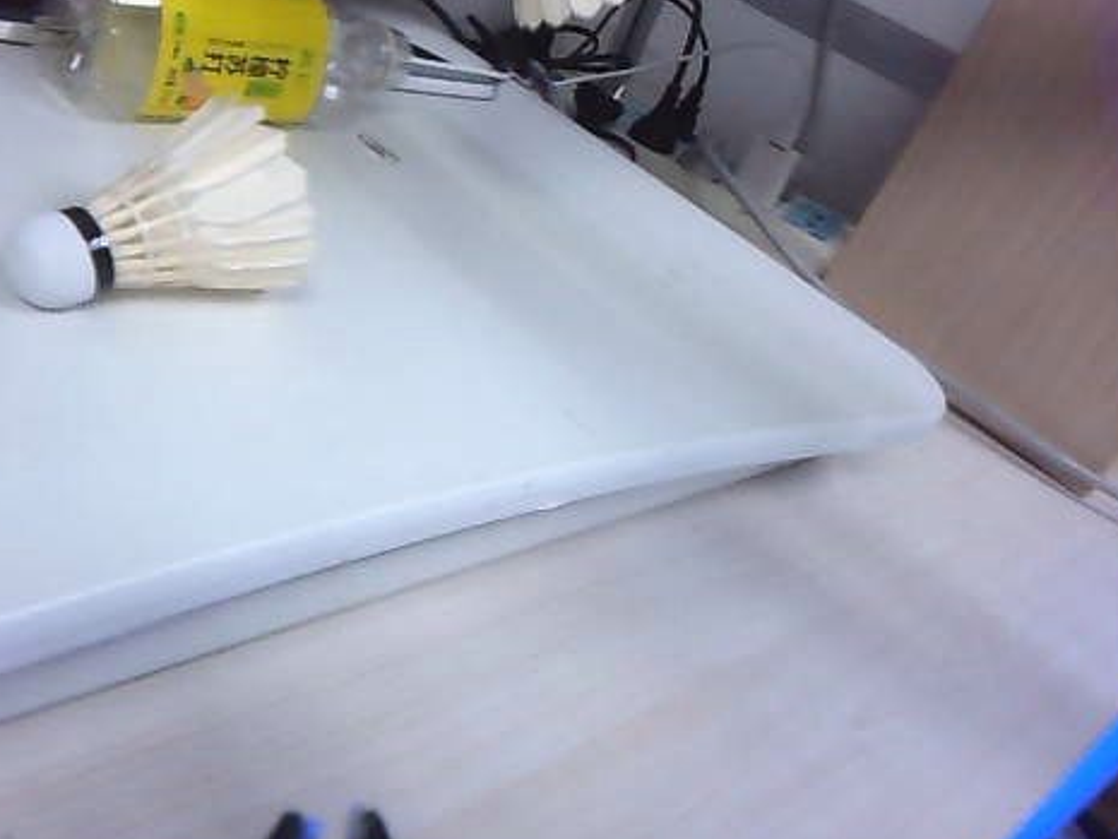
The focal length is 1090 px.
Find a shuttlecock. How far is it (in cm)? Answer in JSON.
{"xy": [212, 212], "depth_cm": 32.5}
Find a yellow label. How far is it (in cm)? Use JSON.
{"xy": [244, 32], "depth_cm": 44.6}
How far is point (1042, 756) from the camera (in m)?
0.418
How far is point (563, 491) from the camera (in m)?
0.351
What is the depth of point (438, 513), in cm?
31.3
